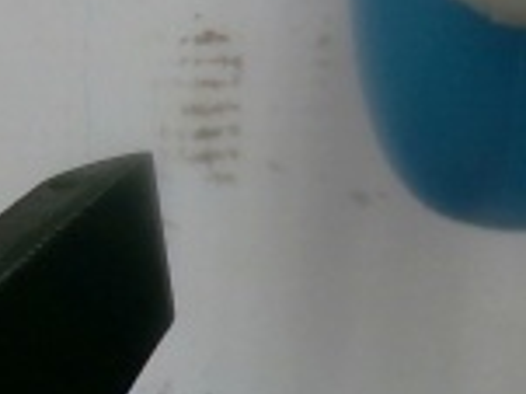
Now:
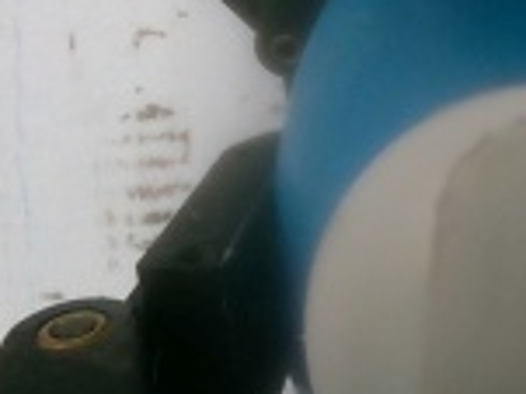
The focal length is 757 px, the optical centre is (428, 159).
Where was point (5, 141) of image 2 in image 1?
[73, 56]
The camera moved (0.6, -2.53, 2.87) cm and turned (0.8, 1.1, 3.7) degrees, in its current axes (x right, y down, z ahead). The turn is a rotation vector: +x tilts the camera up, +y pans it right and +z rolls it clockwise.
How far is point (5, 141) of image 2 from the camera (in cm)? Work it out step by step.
In image 1: (73, 56)
Lens distortion: small
Without the rotation = (73, 56) rotated by (-0.8, -1.1, -3.7) degrees = (50, 90)
Parallax in y = 90 - 141 = -51 px
Pixels from centre = 90 - 159 = -69 px
Depth = (focal length × move down - pixels from centre × move ahead) / parallax = (757 × (-2.53) - (-69) × 2.87) / (-51) = (-1915.21 - (-198.03)) / (-51) = -1717.18 / (-51) = 33.7 cm
